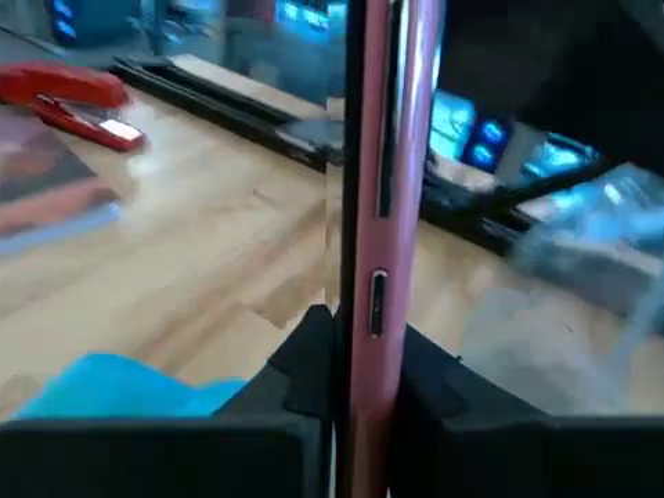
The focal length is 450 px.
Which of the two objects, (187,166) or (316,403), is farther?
(187,166)

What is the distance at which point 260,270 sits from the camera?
0.347 metres

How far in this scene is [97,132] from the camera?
1.452 feet

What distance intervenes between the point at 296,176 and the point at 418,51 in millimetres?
430

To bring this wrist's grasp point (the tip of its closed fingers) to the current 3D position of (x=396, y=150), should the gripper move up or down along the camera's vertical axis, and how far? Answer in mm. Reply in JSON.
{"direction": "up", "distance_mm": 33}

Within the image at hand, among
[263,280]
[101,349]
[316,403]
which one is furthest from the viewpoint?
[263,280]

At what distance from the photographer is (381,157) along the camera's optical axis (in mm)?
59

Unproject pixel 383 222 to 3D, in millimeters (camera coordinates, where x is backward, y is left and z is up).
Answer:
(-62, -7, 4)

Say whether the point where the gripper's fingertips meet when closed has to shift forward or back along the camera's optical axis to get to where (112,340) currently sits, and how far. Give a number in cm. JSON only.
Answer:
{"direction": "forward", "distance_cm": 15.6}

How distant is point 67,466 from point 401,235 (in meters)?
0.046

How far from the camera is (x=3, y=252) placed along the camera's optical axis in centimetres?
30.1

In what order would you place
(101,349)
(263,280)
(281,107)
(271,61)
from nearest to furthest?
(101,349)
(263,280)
(281,107)
(271,61)

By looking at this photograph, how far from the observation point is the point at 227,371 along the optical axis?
26.7 centimetres

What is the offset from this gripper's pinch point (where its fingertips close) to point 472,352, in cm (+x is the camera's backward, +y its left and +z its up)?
(-21.1, -9.4, -5.3)

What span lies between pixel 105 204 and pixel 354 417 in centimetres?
33.7

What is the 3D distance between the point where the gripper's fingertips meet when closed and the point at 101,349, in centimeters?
20.9

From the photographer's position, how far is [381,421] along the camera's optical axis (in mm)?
72

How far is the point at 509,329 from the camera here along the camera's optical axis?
345 mm

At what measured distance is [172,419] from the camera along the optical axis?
3.6cm

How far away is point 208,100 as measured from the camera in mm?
558

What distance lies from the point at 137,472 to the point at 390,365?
4.2 centimetres

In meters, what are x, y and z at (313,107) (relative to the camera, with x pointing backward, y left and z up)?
(-0.639, 0.027, 0.202)

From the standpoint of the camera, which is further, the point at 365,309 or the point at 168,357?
the point at 168,357

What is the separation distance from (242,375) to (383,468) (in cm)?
20.5

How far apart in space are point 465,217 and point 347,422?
0.394 meters

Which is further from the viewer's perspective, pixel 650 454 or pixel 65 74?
pixel 65 74

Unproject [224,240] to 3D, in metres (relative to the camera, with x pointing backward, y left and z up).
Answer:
(-0.368, 0.089, 0.007)
